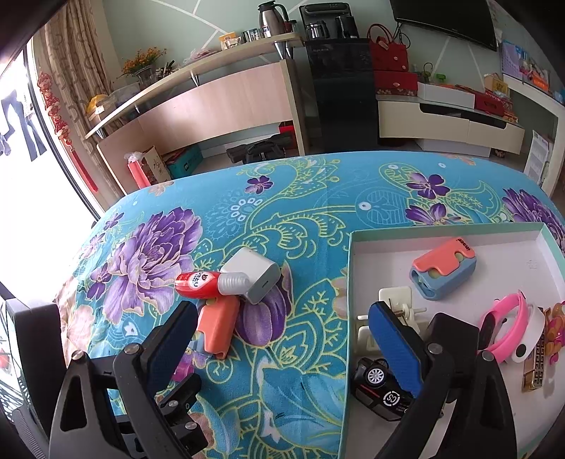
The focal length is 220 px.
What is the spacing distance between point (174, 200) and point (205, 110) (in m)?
1.178

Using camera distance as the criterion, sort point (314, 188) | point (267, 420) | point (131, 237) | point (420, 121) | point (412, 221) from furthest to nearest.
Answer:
point (420, 121) > point (131, 237) > point (314, 188) > point (412, 221) > point (267, 420)

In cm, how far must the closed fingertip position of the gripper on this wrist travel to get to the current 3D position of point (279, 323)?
5.8

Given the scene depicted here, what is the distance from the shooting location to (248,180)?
33.0 cm

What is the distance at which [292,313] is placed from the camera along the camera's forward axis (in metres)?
0.181

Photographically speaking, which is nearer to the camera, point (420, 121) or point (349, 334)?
point (349, 334)

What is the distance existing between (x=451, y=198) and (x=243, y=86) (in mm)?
1294

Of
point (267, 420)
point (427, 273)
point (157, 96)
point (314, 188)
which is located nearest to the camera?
point (267, 420)

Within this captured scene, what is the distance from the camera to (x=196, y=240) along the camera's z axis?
0.269 meters

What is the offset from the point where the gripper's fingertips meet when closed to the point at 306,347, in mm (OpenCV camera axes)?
(19, 46, 27)

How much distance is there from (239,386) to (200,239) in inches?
7.36

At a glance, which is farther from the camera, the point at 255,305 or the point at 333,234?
the point at 333,234

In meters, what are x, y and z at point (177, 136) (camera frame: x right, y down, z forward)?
(-0.766, -0.786, 1.321)

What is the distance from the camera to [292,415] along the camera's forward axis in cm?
11.9

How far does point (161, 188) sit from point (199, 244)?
0.844 feet

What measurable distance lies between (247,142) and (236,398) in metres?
1.625

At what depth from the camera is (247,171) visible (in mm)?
349

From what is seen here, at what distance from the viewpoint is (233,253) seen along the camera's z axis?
24.1 centimetres

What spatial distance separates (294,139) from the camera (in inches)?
48.48

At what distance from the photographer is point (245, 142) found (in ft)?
4.882

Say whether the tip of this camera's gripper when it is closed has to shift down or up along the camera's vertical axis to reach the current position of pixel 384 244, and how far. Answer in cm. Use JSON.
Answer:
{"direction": "up", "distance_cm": 3.5}

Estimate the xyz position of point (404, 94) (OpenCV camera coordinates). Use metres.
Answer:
(0.753, -0.911, 0.939)

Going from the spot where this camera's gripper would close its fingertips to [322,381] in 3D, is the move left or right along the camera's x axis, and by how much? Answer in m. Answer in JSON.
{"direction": "right", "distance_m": 0.029}

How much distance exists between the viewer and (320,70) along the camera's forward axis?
805 millimetres

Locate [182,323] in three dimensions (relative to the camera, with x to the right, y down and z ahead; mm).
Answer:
(-47, 39, 91)

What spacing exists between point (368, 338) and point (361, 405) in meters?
0.051

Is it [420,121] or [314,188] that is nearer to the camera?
[314,188]
